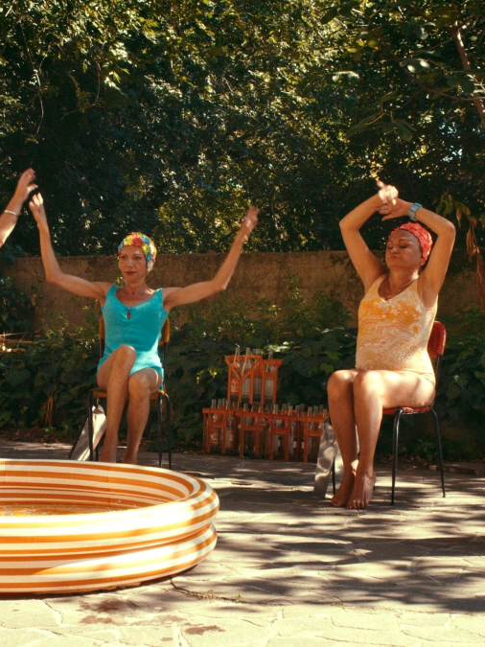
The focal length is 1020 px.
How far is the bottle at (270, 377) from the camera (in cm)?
758.2
